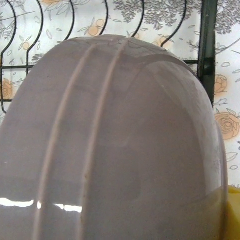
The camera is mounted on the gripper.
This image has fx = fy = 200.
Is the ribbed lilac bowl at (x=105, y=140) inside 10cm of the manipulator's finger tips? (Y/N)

Y

